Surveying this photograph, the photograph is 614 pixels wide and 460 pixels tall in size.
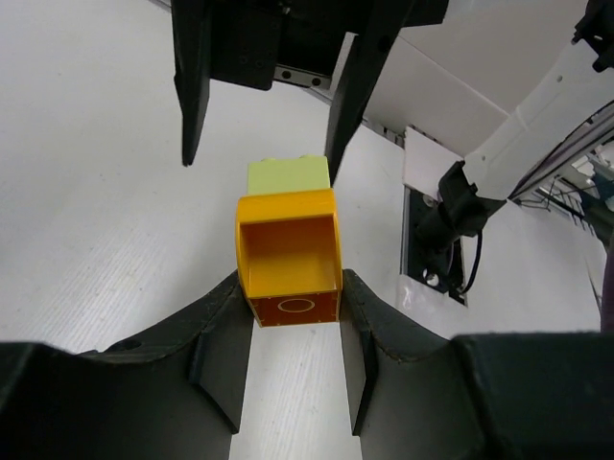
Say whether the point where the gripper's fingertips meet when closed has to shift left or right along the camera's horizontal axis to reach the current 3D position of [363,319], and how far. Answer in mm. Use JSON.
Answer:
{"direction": "right", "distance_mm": 19}

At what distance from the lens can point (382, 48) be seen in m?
0.20

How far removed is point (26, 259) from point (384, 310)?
370mm

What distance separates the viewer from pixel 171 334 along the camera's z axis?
8.2 cm

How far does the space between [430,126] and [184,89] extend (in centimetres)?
70.4

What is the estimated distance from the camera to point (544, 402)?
0.03 meters

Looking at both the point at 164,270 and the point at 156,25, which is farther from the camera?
the point at 156,25

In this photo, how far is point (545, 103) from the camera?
39.7 centimetres

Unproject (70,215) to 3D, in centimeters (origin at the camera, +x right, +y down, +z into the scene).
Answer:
(-24.5, -2.1, 38.0)

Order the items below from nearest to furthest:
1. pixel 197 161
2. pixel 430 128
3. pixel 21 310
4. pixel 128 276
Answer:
pixel 21 310
pixel 128 276
pixel 197 161
pixel 430 128

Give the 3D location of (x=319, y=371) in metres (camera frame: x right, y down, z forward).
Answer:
(0.011, 0.151, 0.417)

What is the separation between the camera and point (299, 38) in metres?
0.23

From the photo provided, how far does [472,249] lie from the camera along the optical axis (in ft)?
2.21

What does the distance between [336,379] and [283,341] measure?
0.243 ft

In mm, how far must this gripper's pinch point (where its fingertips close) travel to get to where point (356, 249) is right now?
402

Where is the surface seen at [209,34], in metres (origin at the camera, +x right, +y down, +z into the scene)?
(-0.054, -0.108, 0.201)

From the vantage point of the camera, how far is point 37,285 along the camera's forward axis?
0.33m

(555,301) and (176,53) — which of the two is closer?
(176,53)

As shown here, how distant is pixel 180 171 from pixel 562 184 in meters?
1.01

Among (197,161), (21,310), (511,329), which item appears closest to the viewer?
(21,310)

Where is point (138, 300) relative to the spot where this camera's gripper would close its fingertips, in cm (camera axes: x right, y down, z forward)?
(-16.2, 4.8, 21.8)

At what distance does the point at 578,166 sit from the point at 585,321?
0.48 meters

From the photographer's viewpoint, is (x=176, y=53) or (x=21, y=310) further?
(x=21, y=310)

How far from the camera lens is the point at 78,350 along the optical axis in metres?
0.32

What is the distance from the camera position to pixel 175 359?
2.56 inches

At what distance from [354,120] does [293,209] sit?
10.6 cm

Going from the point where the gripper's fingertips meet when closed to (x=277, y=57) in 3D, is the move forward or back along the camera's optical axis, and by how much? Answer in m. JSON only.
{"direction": "forward", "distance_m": 0.091}
